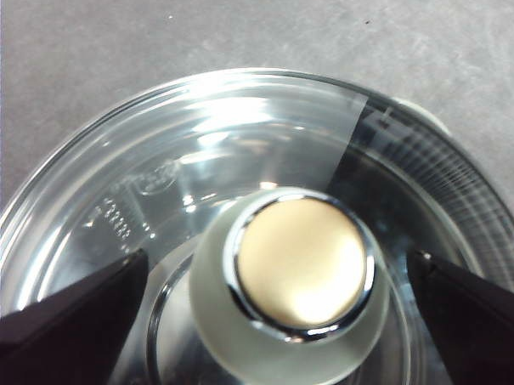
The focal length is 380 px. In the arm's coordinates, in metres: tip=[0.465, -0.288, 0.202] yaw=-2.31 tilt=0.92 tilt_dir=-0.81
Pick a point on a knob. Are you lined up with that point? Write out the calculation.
Knob: at (298, 275)
Spot straight below the gripper: (277, 259)
Offset right in the picture ≈ 0.005 m
Offset up in the picture ≈ -0.009 m
Picture right, in the arm's axes = (cos(yaw), sin(yaw)) = (cos(-2.31), sin(-2.31)) = (-0.674, -0.739)
Picture up, in the arm's axes = (-sin(yaw), cos(yaw)) = (0.739, -0.674)
Move = offset right × picture right + offset up × picture up = 0.005 × (-0.674, -0.739) + (-0.009) × (0.739, -0.674) = (-0.010, 0.002) m
New position = tip + move = (0.465, -0.288) + (-0.010, 0.002) = (0.455, -0.286) m
Length of the move = √((-0.010)² + 0.002²) = 0.010 m
Lined up (within 0.02 m)? 0.010 < 0.02, so yes
